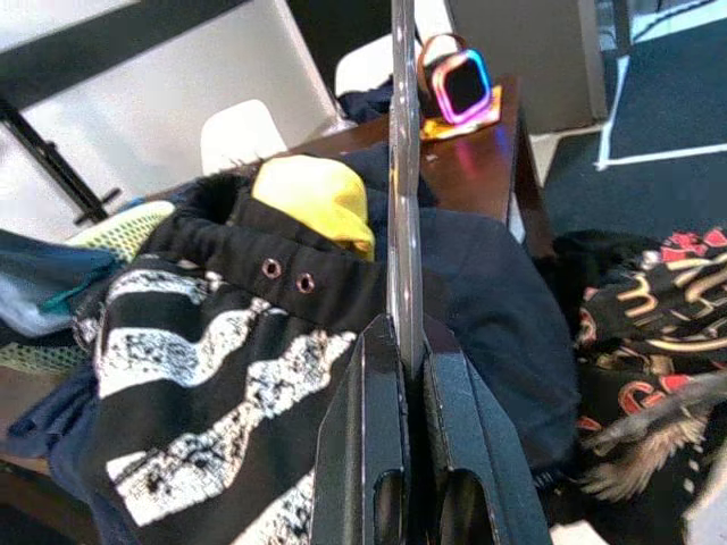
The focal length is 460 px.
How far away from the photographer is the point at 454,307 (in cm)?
31.3

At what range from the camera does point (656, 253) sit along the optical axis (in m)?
0.456

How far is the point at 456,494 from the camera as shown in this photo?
0.219ft

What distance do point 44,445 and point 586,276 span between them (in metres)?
0.627

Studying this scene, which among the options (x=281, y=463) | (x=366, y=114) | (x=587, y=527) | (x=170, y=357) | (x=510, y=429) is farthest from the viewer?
(x=366, y=114)

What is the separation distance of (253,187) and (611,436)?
1.273ft

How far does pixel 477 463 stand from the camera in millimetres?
67

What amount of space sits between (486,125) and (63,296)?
1.744ft

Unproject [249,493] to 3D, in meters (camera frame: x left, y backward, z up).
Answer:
(0.052, -0.224, -0.107)

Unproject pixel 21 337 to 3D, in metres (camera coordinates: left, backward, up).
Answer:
(0.326, -0.457, -0.066)

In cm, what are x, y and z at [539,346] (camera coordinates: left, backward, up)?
(-12.8, -33.2, -5.5)

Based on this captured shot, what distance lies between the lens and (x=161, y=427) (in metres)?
0.257

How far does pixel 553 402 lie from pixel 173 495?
0.235m

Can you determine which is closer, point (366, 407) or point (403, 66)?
point (366, 407)

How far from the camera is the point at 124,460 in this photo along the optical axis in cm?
25.0

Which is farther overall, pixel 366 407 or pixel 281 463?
pixel 281 463

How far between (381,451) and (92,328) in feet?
1.226

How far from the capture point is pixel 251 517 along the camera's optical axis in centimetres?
21.5

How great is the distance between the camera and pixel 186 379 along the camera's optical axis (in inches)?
11.33

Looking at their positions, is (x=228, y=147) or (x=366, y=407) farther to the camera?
(x=228, y=147)

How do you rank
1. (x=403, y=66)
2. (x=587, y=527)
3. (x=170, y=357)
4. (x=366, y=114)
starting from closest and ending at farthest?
1. (x=403, y=66)
2. (x=170, y=357)
3. (x=587, y=527)
4. (x=366, y=114)

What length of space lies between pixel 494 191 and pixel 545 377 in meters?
0.232

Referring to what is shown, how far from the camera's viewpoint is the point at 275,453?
0.762 ft
